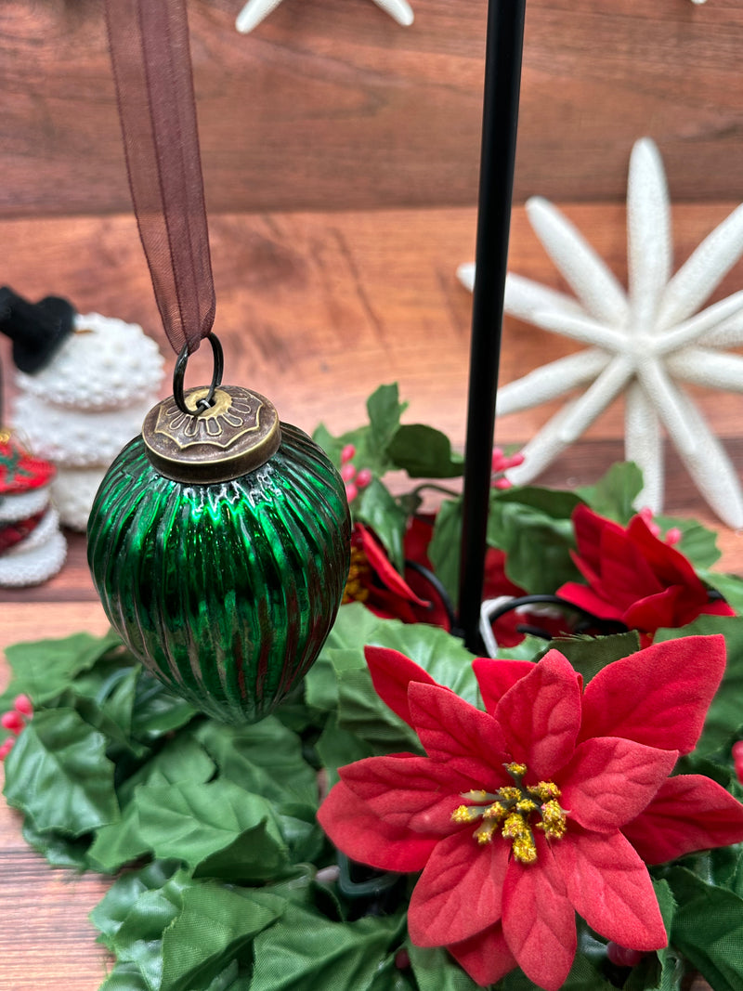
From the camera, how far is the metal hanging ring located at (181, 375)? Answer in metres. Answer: About 0.312 metres
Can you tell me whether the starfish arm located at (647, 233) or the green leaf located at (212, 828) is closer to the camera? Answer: The green leaf
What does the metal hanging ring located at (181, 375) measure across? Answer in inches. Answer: About 0.4 inches
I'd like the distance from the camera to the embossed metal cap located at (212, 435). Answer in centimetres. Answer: About 31.0 centimetres
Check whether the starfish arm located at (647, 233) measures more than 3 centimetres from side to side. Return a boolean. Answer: False
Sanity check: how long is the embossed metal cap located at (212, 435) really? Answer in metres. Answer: About 0.029 metres
